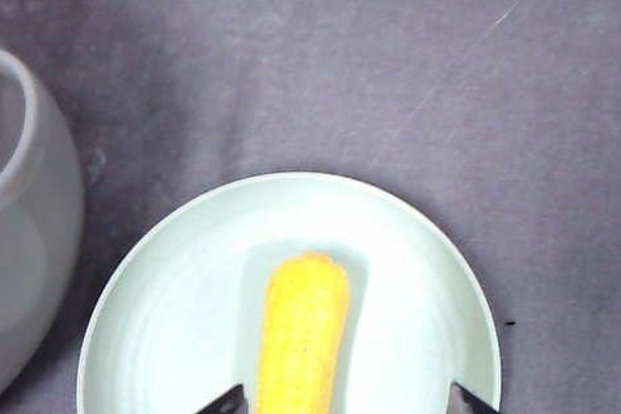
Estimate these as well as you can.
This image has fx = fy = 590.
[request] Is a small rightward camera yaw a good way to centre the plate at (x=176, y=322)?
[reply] no
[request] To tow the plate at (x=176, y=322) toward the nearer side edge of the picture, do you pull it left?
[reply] yes
